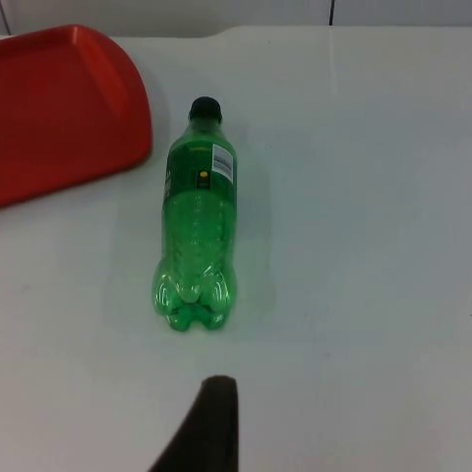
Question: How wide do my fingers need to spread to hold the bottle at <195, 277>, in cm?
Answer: roughly 5.8 centimetres

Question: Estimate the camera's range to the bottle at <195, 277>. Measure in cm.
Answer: roughly 42.6 centimetres

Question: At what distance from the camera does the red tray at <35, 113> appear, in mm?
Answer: roughly 621 millimetres

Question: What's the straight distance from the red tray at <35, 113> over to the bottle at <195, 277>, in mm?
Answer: roughly 309 millimetres

